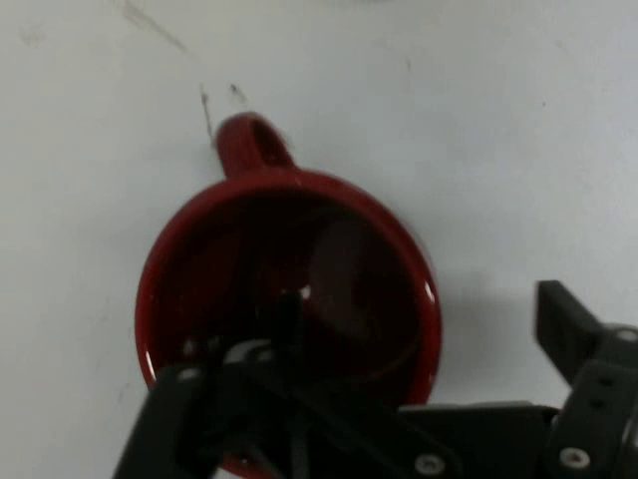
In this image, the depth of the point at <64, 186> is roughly 30.0 centimeters.
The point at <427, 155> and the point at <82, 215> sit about 16.9 centimeters from each other.
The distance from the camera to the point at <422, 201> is 26.4 centimeters.
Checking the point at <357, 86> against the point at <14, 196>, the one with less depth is the point at <357, 86>.
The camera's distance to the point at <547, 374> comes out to 25.8 centimeters.
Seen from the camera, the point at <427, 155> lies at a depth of 26.3 centimeters.
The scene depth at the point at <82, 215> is 29.9 centimeters.
